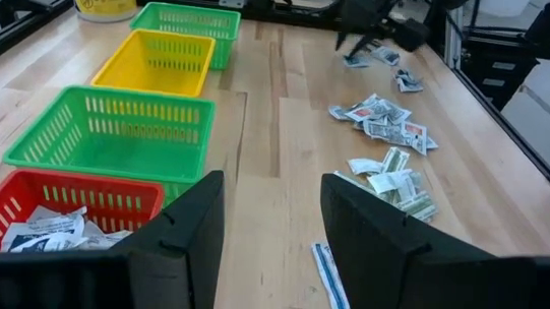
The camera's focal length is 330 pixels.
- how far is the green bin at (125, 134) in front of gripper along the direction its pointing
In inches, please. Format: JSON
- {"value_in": 9.2}
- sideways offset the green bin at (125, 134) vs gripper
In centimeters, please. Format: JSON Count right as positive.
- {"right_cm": -14.1}
